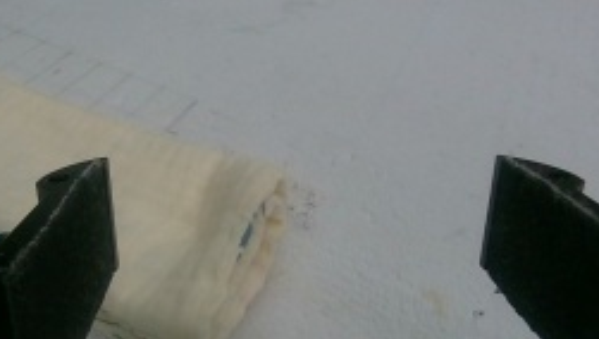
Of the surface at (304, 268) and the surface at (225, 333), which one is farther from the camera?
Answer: The surface at (304, 268).
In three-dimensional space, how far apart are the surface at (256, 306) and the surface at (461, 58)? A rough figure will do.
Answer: 183 mm.
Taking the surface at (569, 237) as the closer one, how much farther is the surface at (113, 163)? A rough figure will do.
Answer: 101 mm.
